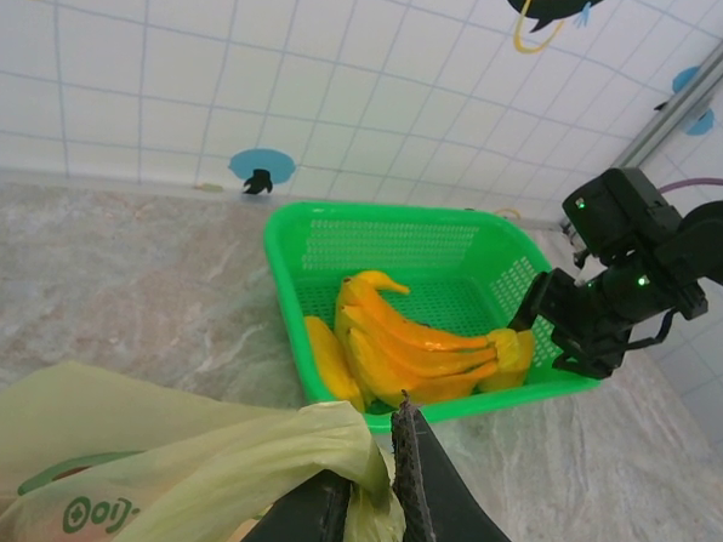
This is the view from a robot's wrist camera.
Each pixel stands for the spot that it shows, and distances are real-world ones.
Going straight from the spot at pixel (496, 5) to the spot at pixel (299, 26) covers 241 mm.
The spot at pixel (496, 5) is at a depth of 568 mm.
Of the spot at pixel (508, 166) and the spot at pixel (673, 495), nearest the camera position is the spot at pixel (673, 495).
